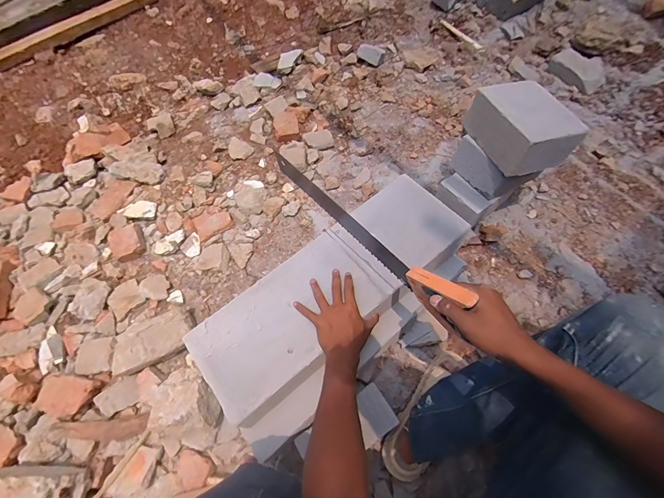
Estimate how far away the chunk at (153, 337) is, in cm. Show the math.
Endpoints: (112, 358), (194, 322)
True span ≈ 22.7 cm
Span in the image = √((194 − 112)² + (358 − 322)²) = 90 px
Focal length ≈ 330 px
Depth = focal length × true span / span in the image = 330 × 22.7 / 90 = 83.2 cm
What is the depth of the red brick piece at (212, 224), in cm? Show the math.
Endpoints: (196, 232), (229, 213)
True span ≈ 11.4 cm
Span in the image = √((229 − 196)² + (232 − 213)²) = 38 px
Depth = focal length × true span / span in the image = 330 × 11.4 / 38 = 99.0 cm
